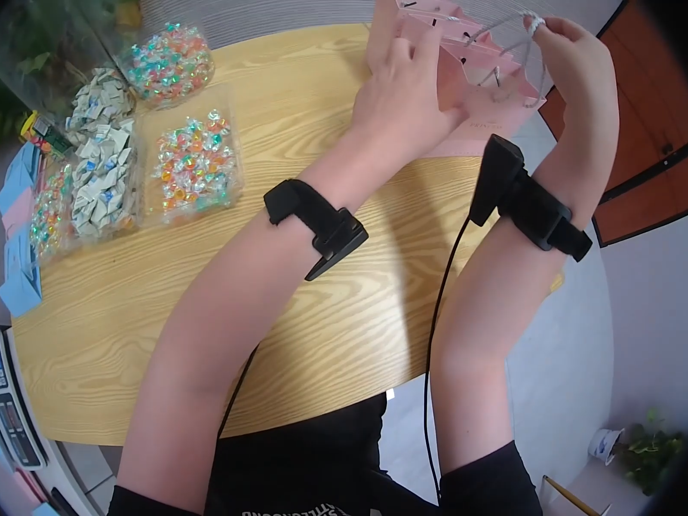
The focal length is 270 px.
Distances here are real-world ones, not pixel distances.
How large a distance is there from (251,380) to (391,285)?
184 millimetres

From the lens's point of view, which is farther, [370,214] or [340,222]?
[370,214]

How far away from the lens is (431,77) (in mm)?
173

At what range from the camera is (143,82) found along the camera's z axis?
231 millimetres

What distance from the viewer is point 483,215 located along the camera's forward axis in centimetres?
18.9

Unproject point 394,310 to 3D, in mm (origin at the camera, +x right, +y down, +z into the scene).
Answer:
(55, 57, 284)

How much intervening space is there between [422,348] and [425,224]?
0.473 feet

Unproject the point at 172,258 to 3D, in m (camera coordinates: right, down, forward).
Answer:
(-0.194, 0.000, 0.258)

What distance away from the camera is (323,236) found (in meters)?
0.175

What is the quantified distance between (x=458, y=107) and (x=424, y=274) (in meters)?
0.188

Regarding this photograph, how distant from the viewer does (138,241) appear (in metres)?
0.252

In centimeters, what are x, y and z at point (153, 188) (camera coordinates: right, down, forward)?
(-24.5, -9.2, 27.1)

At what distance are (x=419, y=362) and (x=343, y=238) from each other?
18.1 centimetres

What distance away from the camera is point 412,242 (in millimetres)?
299

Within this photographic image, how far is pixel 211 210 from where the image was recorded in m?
0.275

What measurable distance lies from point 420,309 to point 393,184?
151mm

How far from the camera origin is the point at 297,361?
257 millimetres

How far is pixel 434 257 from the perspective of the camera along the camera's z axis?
0.298 m

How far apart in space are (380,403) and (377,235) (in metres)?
0.302
